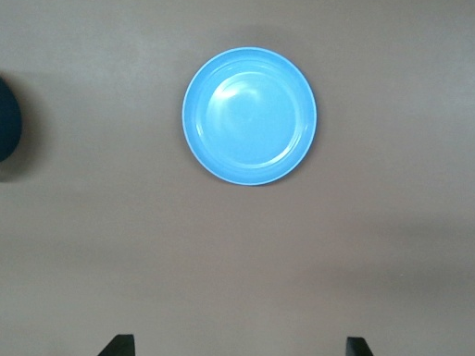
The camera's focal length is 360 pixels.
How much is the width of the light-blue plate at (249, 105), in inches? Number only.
7.9
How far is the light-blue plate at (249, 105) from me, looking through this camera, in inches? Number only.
21.5
